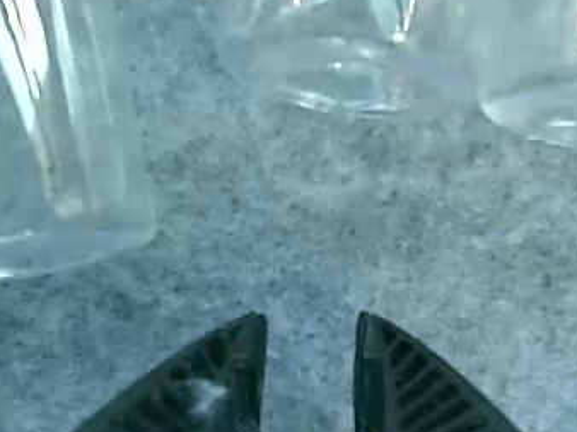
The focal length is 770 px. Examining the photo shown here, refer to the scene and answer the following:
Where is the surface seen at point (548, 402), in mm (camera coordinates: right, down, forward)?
(46, 33, 134)

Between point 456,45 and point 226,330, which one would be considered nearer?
point 226,330

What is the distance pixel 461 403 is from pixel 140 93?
0.078m

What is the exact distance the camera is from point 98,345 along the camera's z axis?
13.5 centimetres

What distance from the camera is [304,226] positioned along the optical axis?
0.137 m

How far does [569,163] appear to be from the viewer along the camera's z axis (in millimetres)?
138

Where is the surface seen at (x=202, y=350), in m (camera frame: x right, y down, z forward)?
(-0.012, 0.019, 0.112)

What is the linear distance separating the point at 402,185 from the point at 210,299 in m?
0.040

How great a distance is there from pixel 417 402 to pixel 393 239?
0.126ft

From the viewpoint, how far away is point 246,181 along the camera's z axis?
0.138m

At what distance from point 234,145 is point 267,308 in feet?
0.097

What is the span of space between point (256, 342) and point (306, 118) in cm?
4.4

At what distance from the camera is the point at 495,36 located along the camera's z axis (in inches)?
5.51

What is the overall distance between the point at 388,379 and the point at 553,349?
41 millimetres

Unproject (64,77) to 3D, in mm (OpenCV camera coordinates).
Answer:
(-40, -25, 140)

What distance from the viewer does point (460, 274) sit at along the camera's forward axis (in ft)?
0.446

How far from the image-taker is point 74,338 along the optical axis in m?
0.135

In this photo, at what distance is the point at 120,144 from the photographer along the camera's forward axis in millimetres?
139

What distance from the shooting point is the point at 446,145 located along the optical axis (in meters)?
0.138

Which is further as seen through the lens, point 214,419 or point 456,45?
point 456,45

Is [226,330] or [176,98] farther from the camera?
[176,98]
